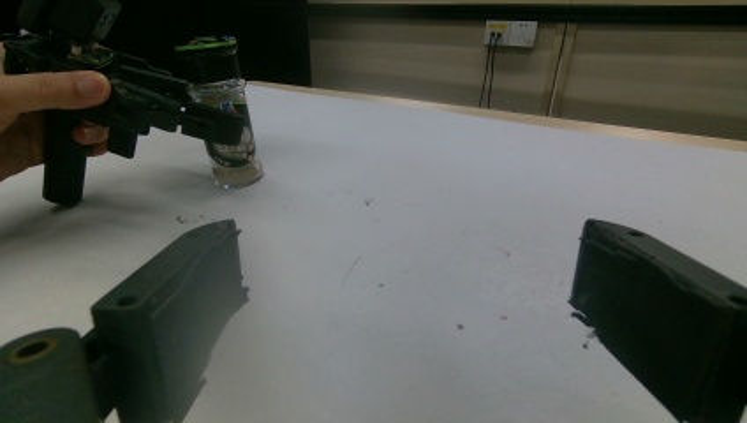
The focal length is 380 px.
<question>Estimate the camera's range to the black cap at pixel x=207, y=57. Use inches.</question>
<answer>10.2 inches</answer>
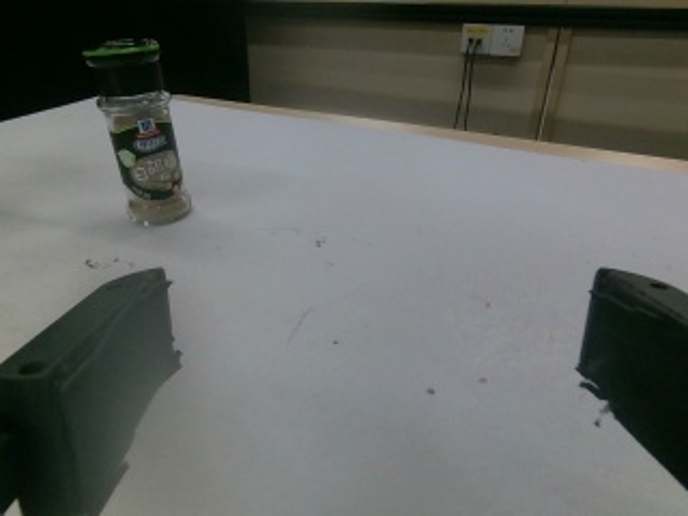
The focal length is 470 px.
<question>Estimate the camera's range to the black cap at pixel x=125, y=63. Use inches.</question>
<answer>10.1 inches</answer>
